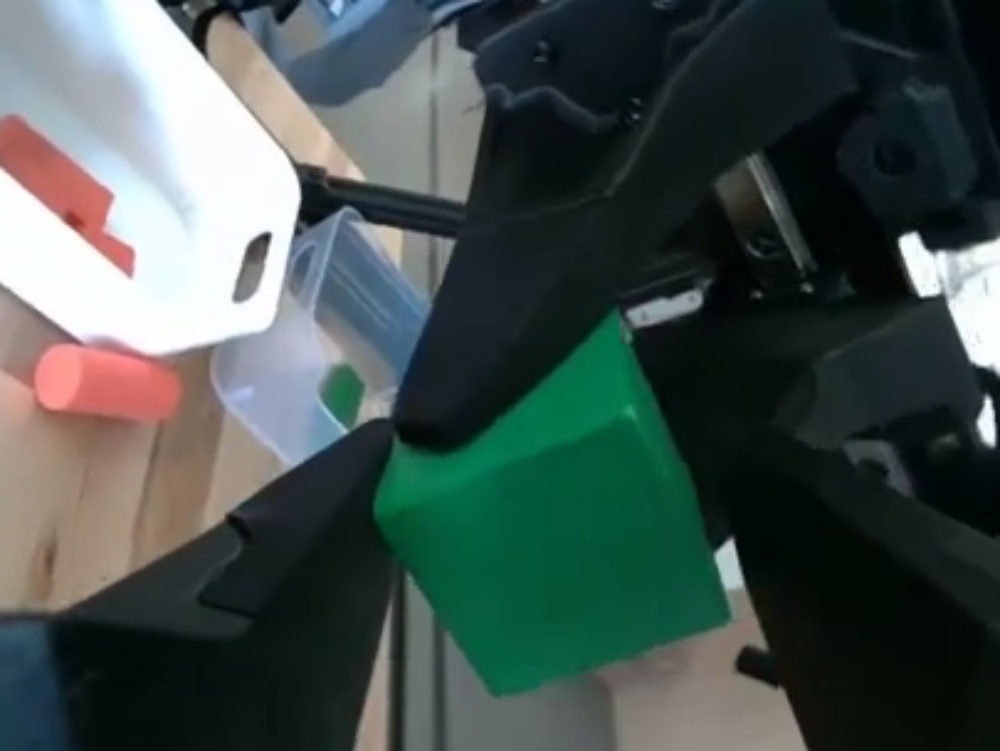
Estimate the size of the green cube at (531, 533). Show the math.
True size ≈ 3.3 cm
Edge pixels: (419, 586), (679, 465)
Apparent size = √((679 - 419)² + (586 - 465)²) = 287 px
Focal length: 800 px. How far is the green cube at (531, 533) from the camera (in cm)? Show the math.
Depth = focal length · true size / apparent size = 800 · 3.3 / 287 = 9.2 cm
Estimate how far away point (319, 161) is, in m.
0.684
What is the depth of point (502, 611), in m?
0.095
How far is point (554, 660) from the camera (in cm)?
9.8
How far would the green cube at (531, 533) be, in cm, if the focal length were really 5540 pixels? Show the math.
Depth = focal length · true size / apparent size = 5540 · 3.3 / 287 = 63.7 cm
